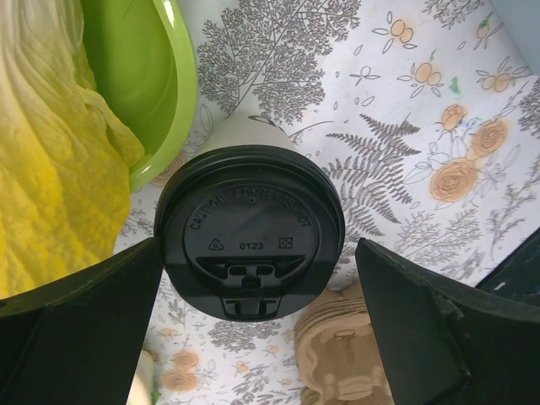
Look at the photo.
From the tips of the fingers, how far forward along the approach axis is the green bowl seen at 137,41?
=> 12.5 centimeters
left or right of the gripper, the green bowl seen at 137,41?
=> left
